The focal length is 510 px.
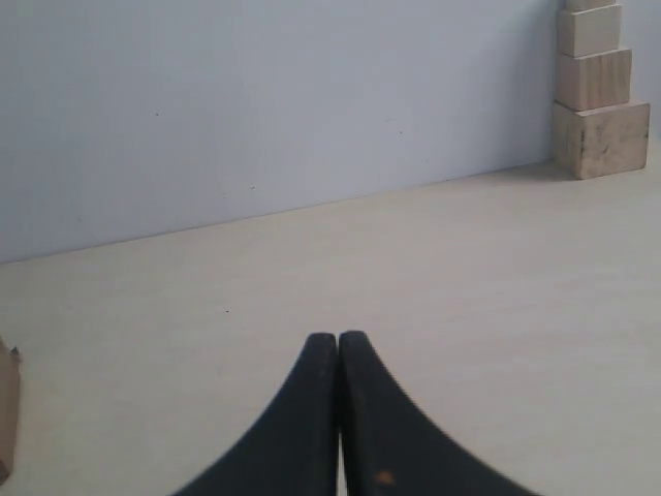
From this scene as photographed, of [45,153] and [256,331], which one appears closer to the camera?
[256,331]

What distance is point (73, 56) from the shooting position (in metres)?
0.578

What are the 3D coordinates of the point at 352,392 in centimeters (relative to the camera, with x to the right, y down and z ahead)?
(0.4, 2.8, 8.9)

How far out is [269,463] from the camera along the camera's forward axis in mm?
68

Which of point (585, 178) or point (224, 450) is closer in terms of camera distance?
point (224, 450)

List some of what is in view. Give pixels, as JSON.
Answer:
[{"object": "cardboard box", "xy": [6, 419]}]

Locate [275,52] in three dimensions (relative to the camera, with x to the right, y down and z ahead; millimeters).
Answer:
(-61, -202, 584)

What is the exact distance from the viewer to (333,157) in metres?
0.649

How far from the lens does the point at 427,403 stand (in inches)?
13.83

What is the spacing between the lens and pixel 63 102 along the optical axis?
1.976 feet

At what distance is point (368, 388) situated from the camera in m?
0.089

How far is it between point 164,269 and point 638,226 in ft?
1.663

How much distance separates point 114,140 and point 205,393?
0.364 meters

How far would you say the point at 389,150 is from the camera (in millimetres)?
648

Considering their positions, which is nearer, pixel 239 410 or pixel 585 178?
pixel 239 410

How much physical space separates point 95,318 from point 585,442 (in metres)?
0.461

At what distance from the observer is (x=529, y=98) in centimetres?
62.4

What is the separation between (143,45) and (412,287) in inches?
15.73
